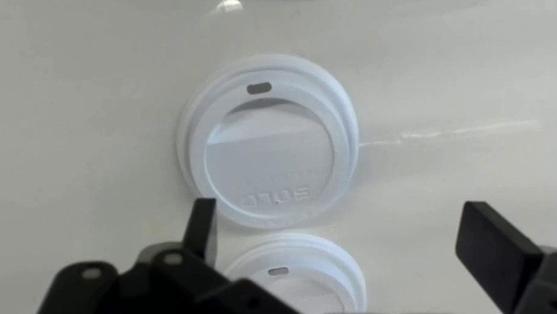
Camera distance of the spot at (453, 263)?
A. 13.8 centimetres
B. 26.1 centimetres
B
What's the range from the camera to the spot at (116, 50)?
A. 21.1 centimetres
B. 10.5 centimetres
A
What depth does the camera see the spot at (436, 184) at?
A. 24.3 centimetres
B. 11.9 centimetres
A
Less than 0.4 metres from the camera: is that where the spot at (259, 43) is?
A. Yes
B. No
A
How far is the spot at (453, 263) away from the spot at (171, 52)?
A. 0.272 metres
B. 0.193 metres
B
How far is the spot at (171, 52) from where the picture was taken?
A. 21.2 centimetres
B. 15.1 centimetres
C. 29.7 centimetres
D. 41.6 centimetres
A
